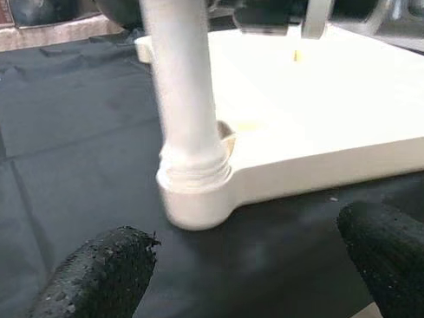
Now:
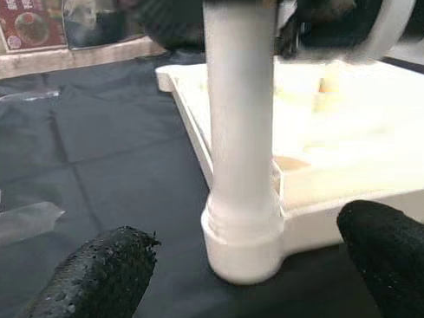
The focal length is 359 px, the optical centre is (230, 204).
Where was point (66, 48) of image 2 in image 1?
[13, 27]
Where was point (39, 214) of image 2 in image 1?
out of view
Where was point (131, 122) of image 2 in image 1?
[80, 109]
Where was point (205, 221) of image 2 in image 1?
moved
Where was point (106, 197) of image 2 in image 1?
[47, 197]
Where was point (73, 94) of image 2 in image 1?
[18, 77]
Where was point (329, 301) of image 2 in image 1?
[294, 303]
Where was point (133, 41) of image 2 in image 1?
[89, 19]
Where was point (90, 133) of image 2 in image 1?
[34, 122]
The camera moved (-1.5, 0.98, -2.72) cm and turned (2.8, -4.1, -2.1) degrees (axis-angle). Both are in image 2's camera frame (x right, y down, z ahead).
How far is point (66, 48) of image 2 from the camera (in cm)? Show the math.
In image 1: (13, 27)
Lens distortion: small
Corrected for the turn = (13, 27) rotated by (-2.8, 4.1, 2.1) degrees = (57, 48)
Parallax in x = 57 − 66 = -9 px, too small to triangulate
Estimated depth ≈ 114.1 cm
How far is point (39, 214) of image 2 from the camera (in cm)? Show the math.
In image 1: out of view, so can't triangulate
Estimated depth ≈ 32.8 cm
